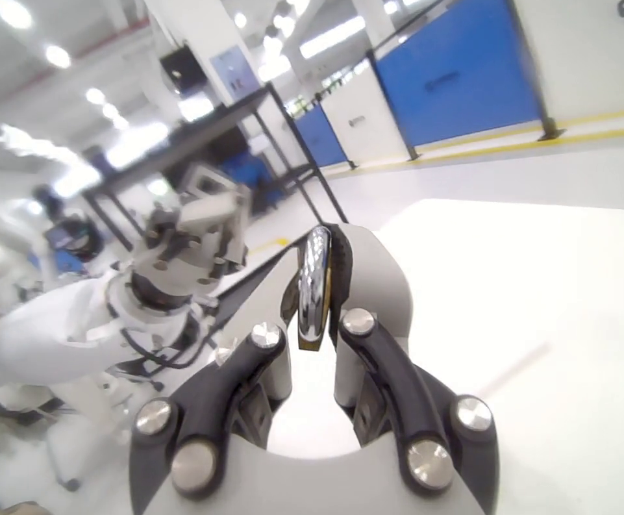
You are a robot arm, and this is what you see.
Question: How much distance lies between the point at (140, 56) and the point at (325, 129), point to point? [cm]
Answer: Approximately 272.4 centimetres.

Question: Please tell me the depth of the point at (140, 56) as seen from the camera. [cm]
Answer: Approximately 418.2 centimetres.

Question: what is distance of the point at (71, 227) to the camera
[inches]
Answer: Approximately 76.7 inches.

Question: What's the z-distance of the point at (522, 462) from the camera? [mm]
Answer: Approximately 211 millimetres.

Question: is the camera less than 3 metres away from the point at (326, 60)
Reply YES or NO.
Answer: NO.

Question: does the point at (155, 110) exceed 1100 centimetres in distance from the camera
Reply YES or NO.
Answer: NO.

